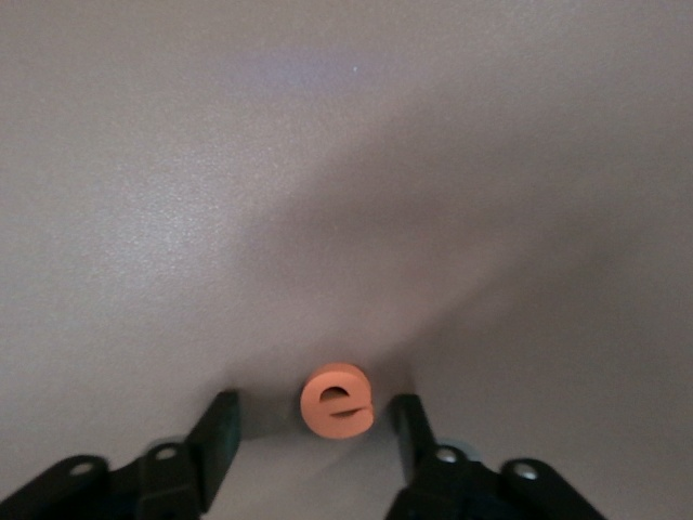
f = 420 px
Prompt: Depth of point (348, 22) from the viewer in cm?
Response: About 13.5 cm from the camera.

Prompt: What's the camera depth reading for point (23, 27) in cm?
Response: About 13.7 cm.

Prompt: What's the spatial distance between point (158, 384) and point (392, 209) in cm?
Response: approx 10.6 cm

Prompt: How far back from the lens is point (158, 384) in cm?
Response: Roughly 15.3 cm from the viewpoint.

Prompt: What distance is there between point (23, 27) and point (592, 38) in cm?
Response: I get 18.6 cm.

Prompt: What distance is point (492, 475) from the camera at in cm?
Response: Approximately 11.2 cm.

